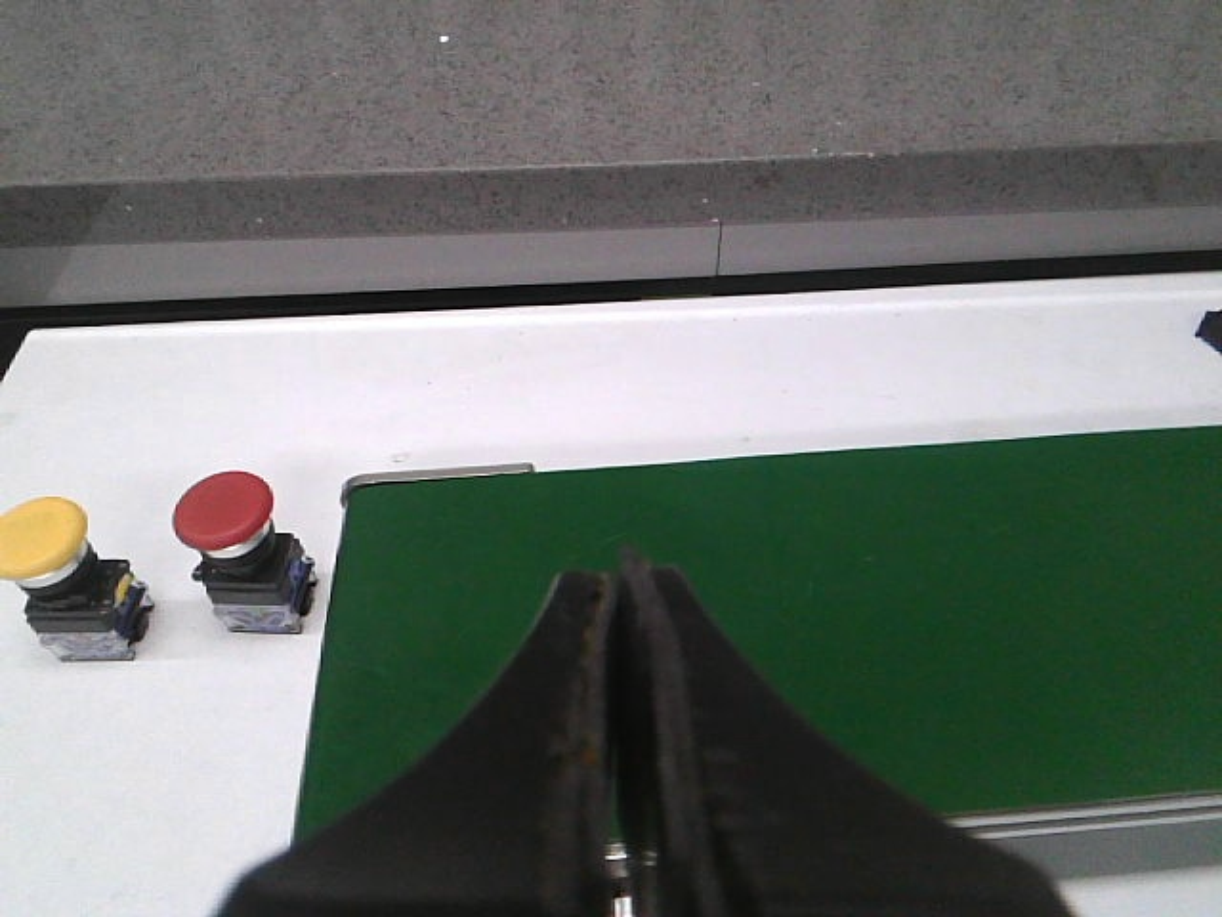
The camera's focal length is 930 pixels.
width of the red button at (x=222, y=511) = 3.7 cm.
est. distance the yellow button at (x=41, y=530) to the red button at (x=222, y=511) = 6.8 cm.
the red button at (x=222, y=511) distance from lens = 37.1 cm.
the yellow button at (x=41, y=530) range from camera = 36.6 cm.
